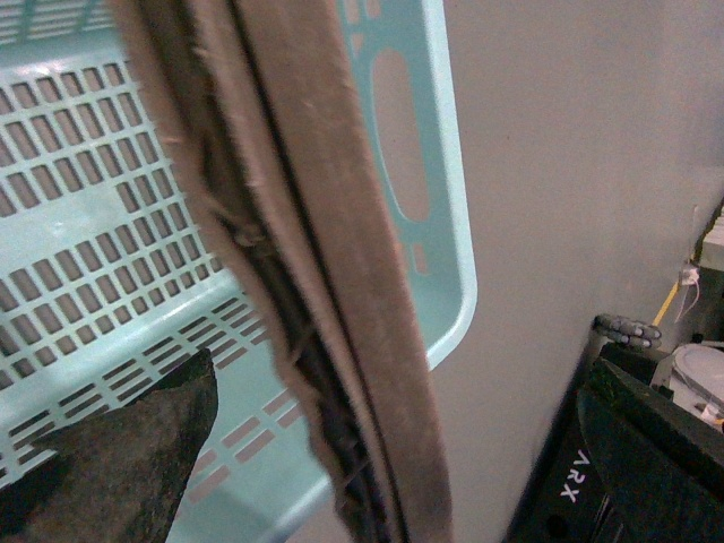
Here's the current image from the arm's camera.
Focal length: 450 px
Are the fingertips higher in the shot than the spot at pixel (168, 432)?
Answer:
yes
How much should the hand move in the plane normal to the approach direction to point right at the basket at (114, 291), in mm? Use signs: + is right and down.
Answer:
[-178, 94]
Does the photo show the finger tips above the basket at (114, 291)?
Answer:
no
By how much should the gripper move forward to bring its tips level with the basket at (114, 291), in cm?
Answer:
18.6
